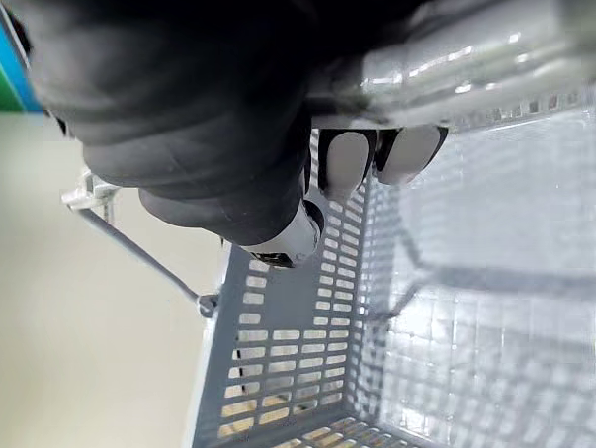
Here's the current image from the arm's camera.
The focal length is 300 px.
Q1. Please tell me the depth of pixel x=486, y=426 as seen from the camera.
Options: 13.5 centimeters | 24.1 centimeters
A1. 24.1 centimeters

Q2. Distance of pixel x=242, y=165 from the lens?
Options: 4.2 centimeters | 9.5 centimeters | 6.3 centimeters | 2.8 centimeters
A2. 6.3 centimeters

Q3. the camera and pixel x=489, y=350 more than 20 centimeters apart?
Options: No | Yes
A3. Yes

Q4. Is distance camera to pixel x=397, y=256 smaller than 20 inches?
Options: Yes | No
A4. Yes

